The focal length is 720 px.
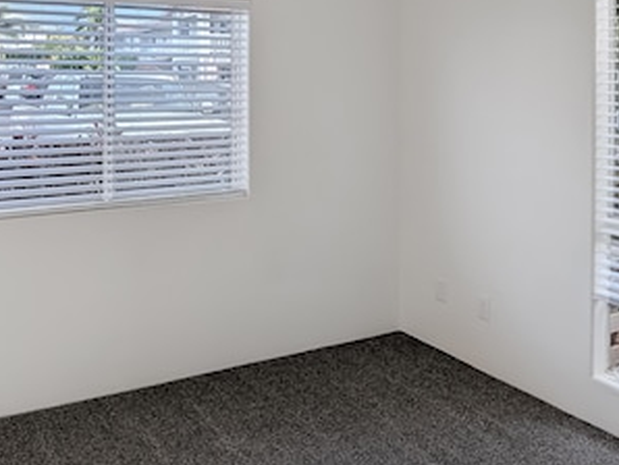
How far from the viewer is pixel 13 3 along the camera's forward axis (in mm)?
2994

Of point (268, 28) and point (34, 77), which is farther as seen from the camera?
point (268, 28)

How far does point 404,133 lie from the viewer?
4.42 metres

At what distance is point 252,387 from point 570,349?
153cm

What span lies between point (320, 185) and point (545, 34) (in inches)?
55.2

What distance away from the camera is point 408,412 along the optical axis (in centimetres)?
358

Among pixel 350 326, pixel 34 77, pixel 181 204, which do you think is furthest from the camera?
pixel 350 326

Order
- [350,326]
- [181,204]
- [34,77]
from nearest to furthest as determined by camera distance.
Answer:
[34,77] < [181,204] < [350,326]

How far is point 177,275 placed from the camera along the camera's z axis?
3690 millimetres

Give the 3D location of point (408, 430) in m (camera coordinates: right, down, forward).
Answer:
(0.42, 0.88, 3.39)

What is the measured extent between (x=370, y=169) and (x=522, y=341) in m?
1.26

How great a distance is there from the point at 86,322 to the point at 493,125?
2294 mm

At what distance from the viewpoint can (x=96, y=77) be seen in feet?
10.7

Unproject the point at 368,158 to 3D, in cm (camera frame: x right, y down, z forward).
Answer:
(34, -44, 433)

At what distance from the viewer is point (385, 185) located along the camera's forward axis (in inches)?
174

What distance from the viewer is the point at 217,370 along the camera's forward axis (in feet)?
12.8

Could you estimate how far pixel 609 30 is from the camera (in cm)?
330

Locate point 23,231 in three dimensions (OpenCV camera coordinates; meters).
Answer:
(-1.31, 0.00, 3.19)

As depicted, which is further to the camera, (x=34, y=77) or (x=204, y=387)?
(x=204, y=387)

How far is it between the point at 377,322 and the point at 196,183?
152cm

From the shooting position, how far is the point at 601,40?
331 cm

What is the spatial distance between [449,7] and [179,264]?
203cm
